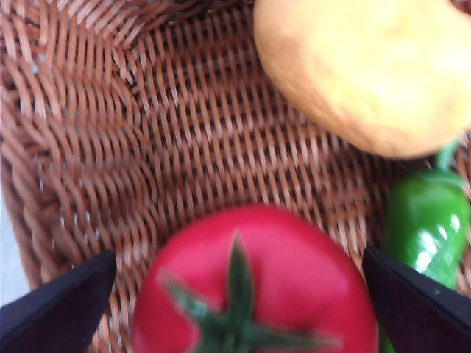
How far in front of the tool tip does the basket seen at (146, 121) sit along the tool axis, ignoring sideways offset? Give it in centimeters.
About 6.7 cm.

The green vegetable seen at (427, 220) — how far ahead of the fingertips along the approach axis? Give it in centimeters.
The green vegetable seen at (427, 220) is 1.7 cm ahead.

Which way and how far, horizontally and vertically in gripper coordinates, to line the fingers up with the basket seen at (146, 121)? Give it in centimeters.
The in-plane displacement from the gripper axis to the basket seen at (146, 121) amounts to 5.0 cm left and 3.7 cm up.

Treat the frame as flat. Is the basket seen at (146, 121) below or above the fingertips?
In the frame, the basket seen at (146, 121) is above the fingertips.

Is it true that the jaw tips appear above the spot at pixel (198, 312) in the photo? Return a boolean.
True.

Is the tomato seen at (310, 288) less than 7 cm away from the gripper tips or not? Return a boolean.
True

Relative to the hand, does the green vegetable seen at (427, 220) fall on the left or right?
Right, that's it.

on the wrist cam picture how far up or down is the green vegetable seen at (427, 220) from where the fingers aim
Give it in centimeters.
About 0.6 cm up.

